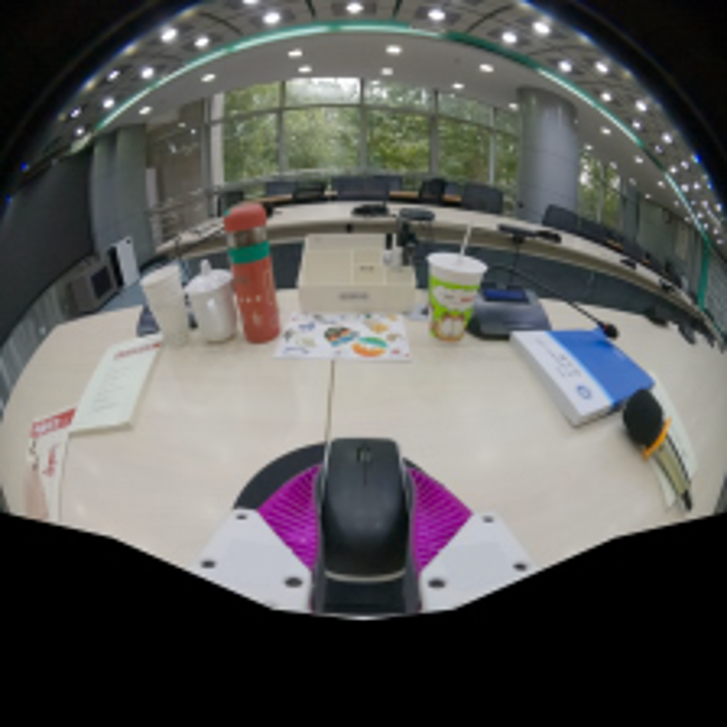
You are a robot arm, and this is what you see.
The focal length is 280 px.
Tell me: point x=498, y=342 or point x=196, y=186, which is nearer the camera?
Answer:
point x=498, y=342
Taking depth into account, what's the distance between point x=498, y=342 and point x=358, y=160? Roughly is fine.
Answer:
486 centimeters
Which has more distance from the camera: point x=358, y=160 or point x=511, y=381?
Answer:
point x=358, y=160
